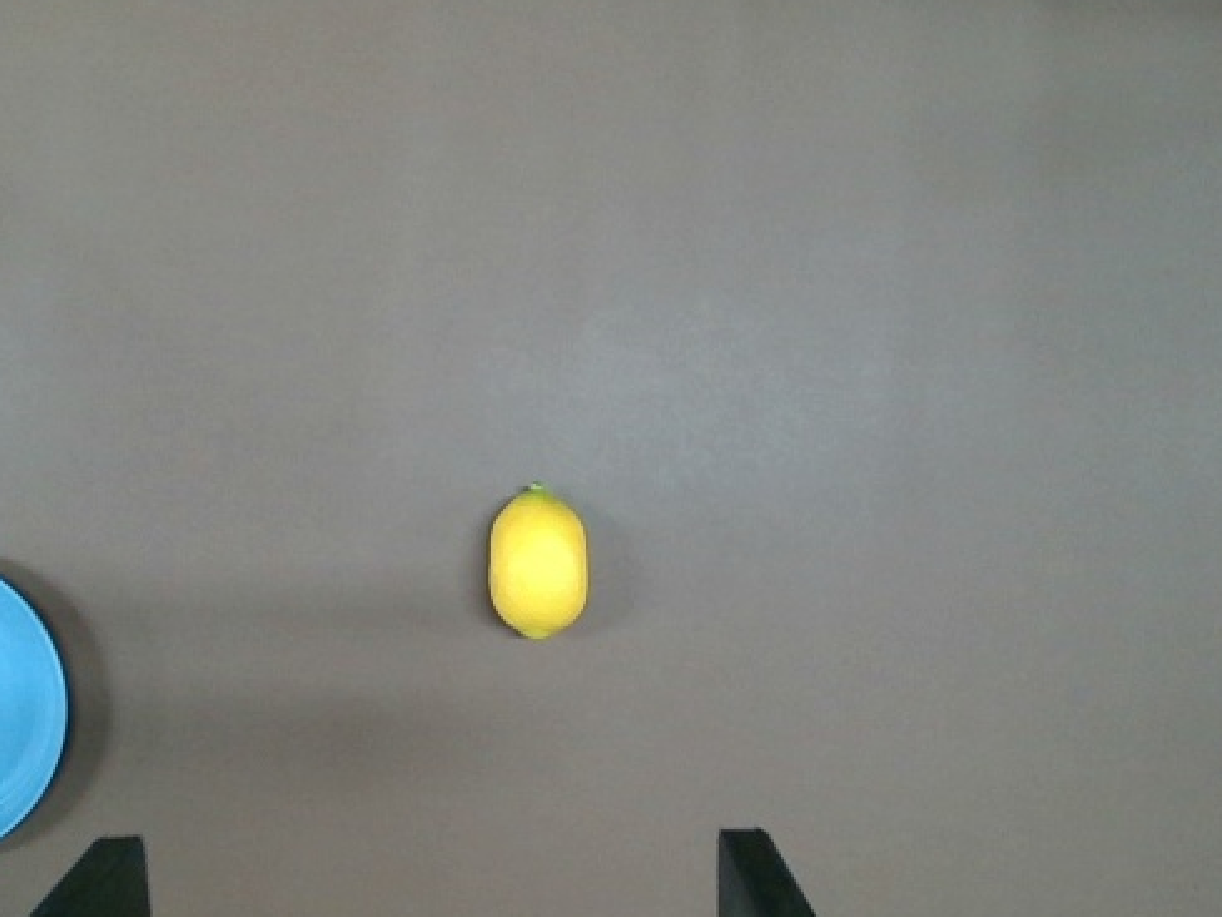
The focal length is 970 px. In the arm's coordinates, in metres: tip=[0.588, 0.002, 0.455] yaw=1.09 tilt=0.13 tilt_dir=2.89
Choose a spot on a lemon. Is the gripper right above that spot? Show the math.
Lemon: at (542, 559)
Where the gripper would land: (496, 600)
Offset right in the picture ~ 0.026 m
Offset up in the picture ~ 0.025 m
Picture right, in the arm's axes = (cos(yaw), sin(yaw)) = (cos(1.09), sin(1.09)) = (0.462, 0.887)
Picture up, in the arm's axes = (-sin(yaw), cos(yaw)) = (-0.887, 0.462)
Move = offset right * picture right + offset up * picture up = 0.026 * (0.462, 0.887) + 0.025 * (-0.887, 0.462) = (-0.010, 0.035) m
New position = tip + move = (0.588, 0.002) + (-0.010, 0.035) = (0.578, 0.037) m
Length of the move = sqrt((-0.010)**2 + 0.035**2) = 0.036 m
Lined up (within 0.02 m)? 0.036 >= 0.02, so no
